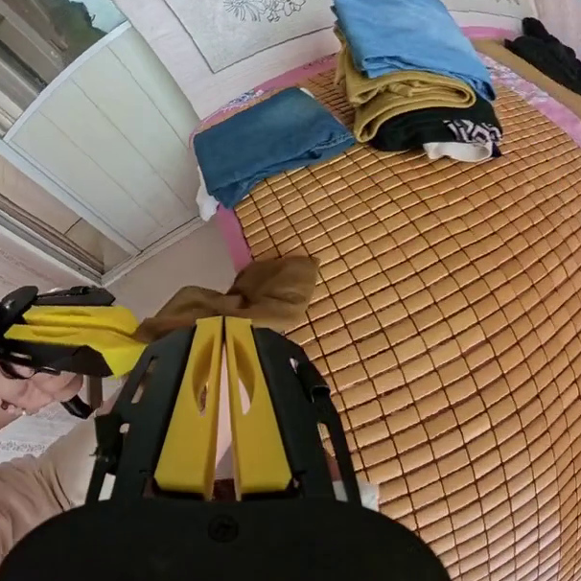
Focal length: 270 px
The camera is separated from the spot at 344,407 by 26 centimetres.
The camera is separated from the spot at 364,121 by 38 centimetres.
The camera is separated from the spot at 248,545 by 4 centimetres.
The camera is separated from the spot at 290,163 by 43 centimetres.
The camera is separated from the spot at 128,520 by 3 centimetres.
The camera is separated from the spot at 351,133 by 41 centimetres.
